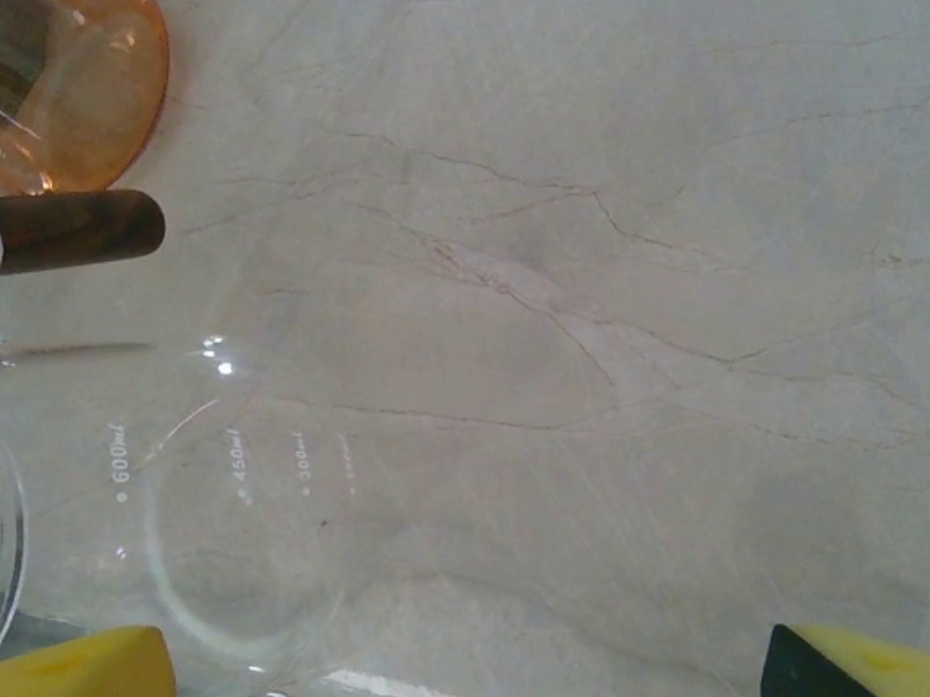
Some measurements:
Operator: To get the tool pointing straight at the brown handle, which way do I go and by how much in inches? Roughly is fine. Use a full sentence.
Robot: To face the brown handle head-on, the hand should translate 5 in to the left and 1 in up.
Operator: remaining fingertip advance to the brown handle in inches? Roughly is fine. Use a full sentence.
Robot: In the gripper's forward direction, the gap from the tips to the brown handle measures 5 in.
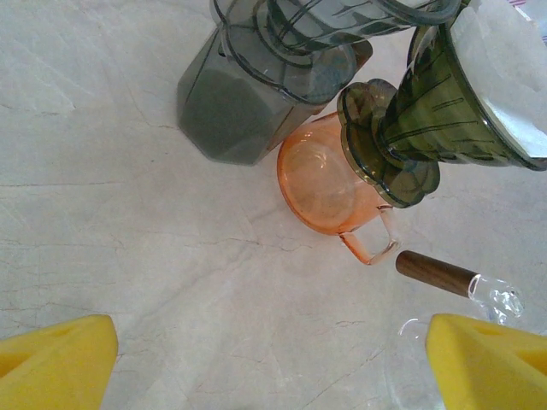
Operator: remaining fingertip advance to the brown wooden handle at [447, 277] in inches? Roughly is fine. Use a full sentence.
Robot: In the gripper's forward direction, the gap from the tips to the brown wooden handle at [447, 277] measures 5 in.
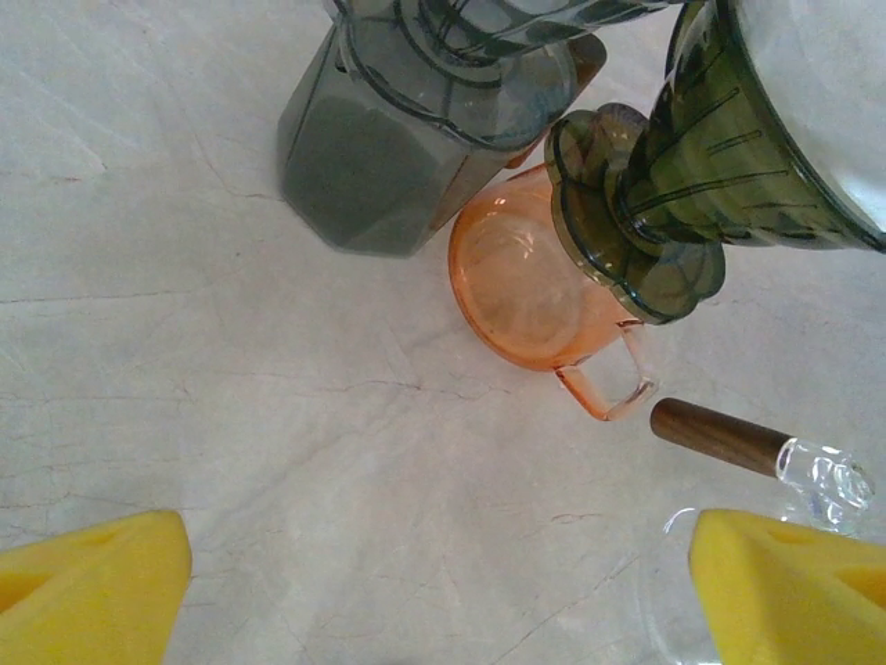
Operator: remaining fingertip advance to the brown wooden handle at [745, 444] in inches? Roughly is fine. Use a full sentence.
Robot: In the gripper's forward direction, the gap from the tips to the brown wooden handle at [745, 444] measures 5 in.
